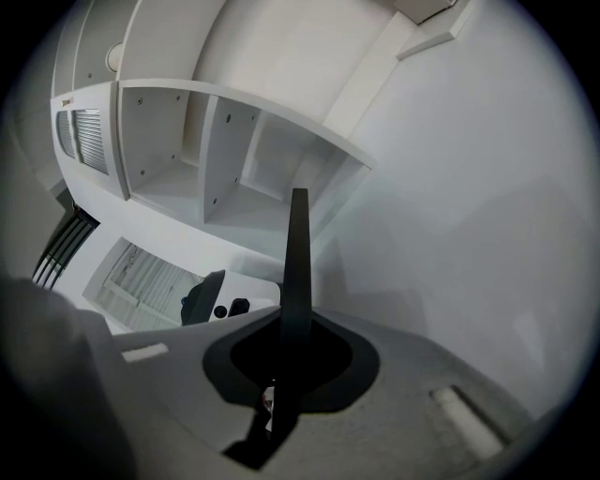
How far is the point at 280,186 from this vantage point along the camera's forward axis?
484mm

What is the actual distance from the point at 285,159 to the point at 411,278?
44.3cm

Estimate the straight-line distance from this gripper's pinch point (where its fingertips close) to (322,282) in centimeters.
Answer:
11.8

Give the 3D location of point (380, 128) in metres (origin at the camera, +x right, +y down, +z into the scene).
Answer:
(0.149, -0.195, 0.198)

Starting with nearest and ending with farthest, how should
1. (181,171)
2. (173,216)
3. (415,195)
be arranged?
(415,195)
(173,216)
(181,171)

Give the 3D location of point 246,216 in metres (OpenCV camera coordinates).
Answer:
(-0.137, -0.056, 0.365)

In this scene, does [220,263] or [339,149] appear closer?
[339,149]

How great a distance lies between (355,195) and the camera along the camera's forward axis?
211 millimetres

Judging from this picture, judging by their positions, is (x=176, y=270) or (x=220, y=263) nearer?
(x=220, y=263)

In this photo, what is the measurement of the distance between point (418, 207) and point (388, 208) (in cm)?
3.7

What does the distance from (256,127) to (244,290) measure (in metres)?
0.64

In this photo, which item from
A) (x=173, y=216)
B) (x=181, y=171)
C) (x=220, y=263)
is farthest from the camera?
(x=220, y=263)

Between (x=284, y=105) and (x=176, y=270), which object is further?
(x=176, y=270)

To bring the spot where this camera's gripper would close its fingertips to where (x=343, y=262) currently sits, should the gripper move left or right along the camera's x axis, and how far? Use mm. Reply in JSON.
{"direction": "right", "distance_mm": 69}

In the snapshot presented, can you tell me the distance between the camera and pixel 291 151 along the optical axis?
39.4cm

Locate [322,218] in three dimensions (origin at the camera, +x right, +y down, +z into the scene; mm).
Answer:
(48, -35, 271)

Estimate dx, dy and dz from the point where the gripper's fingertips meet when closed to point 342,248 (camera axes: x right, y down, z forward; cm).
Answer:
(7.2, -3.6, 9.1)

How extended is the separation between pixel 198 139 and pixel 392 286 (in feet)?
2.01

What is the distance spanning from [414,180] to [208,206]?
1.165ft

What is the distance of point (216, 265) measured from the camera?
98.6 centimetres

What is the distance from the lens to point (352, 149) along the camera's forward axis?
0.569 feet

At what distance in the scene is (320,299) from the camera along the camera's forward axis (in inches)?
7.90

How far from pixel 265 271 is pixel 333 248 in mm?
795

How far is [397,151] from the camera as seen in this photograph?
14.7cm

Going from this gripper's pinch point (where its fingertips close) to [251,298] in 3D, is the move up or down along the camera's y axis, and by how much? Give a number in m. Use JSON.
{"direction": "down", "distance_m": 0.226}

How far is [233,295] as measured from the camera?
571 millimetres

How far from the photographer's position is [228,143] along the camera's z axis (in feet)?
0.77
